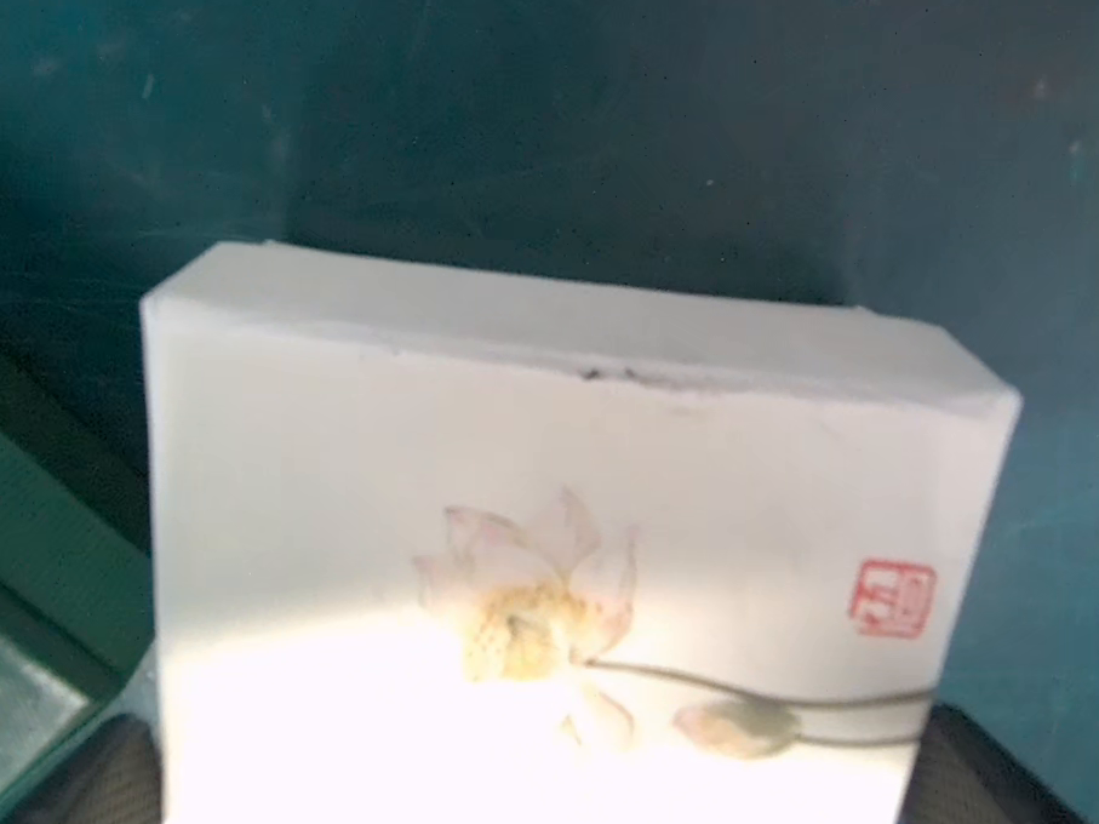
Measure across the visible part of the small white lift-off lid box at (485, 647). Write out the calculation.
Real span ≈ 8.2 cm
Edge pixels: (158, 611), (927, 697)
Span in pixels = √((927 − 158)² + (697 − 611)²) = 774 px
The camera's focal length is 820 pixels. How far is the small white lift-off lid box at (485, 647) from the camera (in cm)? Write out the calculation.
Distance = focal length × real span ÷ span in pixels = 820 × 8.2 ÷ 774 = 8.7 cm
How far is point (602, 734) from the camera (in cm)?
8.8
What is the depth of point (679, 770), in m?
0.09
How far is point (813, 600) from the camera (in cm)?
8.3
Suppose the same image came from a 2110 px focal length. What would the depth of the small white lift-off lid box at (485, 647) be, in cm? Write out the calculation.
Distance = focal length × real span ÷ span in pixels = 2110 × 8.2 ÷ 774 = 22.4 cm
